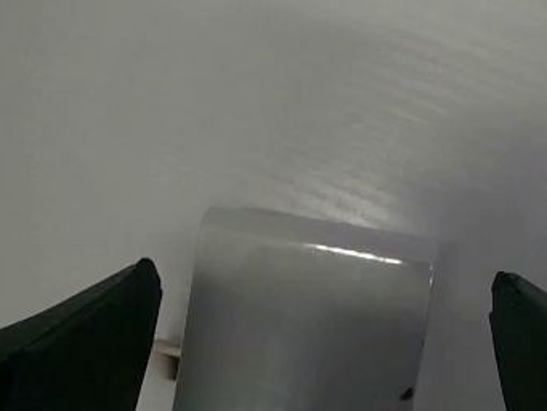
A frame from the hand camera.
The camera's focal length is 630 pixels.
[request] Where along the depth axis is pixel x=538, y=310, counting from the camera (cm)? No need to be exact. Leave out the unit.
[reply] 11
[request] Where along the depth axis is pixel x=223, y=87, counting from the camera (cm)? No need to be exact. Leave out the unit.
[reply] 18
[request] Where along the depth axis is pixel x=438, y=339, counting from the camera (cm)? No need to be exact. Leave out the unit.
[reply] 16
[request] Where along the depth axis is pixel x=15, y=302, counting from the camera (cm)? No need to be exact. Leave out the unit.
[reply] 19
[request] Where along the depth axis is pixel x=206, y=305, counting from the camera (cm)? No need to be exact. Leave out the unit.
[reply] 15
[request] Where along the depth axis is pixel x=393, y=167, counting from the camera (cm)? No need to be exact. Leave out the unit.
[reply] 16
